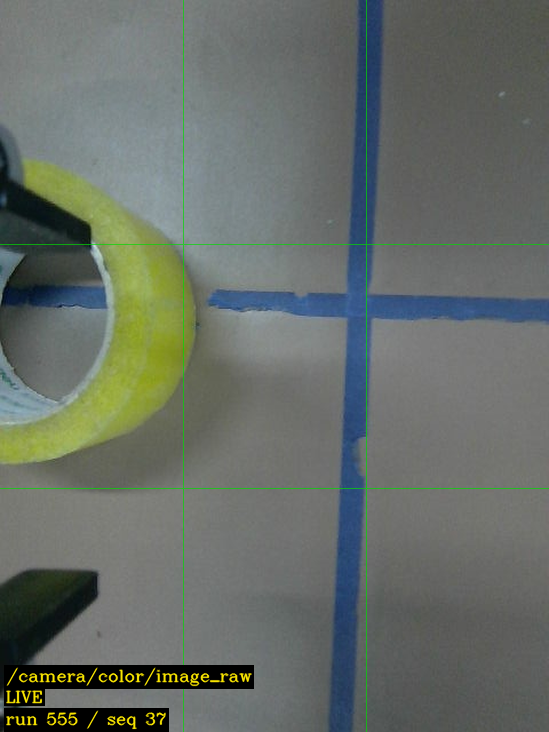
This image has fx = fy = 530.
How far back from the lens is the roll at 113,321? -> Around 184mm.
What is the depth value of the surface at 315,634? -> Around 223mm.
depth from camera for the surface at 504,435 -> Around 211mm.
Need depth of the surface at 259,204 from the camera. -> Around 226mm.
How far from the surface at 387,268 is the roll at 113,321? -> Around 110mm.
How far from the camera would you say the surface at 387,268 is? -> Around 218mm.
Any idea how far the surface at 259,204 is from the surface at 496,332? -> Around 111mm.
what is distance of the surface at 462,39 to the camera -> Around 213mm.
